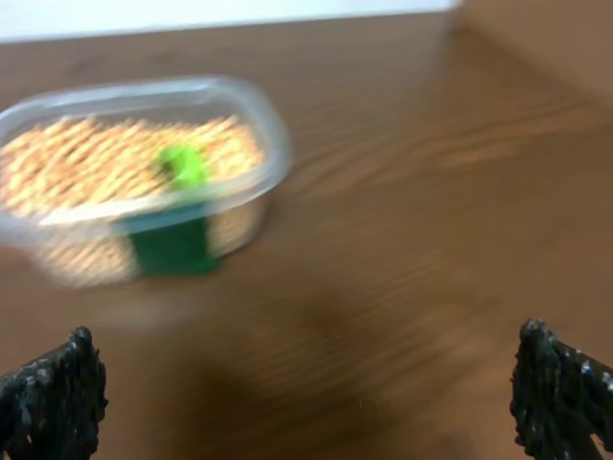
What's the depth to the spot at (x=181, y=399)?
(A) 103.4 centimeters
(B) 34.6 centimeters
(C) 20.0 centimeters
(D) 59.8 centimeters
(C)
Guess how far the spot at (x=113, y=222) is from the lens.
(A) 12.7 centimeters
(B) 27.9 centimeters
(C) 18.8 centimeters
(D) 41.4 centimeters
(C)
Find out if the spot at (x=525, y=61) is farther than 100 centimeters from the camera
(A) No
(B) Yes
(A)
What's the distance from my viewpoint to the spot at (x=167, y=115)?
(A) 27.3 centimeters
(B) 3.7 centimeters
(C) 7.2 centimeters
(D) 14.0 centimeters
(A)
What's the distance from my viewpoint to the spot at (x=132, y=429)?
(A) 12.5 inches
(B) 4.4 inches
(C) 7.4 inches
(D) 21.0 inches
(C)
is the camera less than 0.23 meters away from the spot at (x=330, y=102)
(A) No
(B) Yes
(A)
